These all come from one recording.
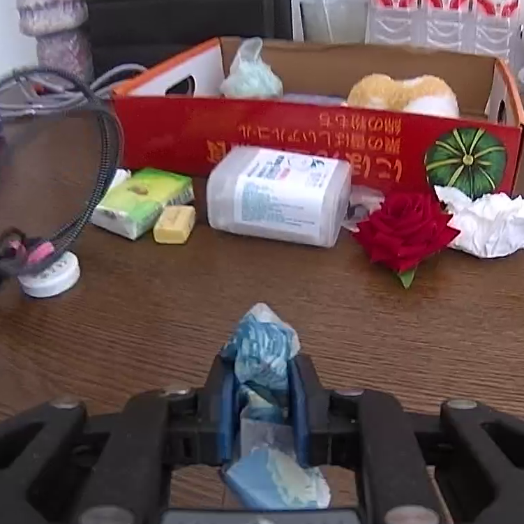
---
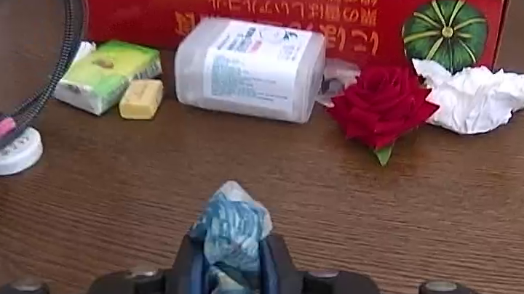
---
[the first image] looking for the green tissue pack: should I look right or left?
left
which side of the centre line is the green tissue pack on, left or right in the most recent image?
left
